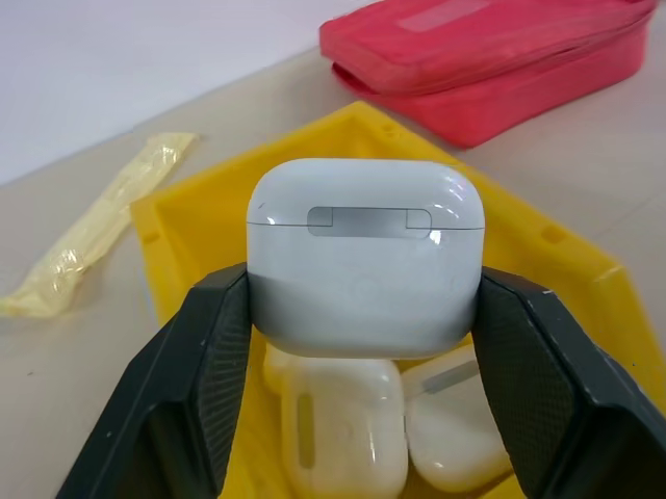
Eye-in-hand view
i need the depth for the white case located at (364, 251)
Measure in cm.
9 centimetres
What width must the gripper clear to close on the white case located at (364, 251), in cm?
5 centimetres
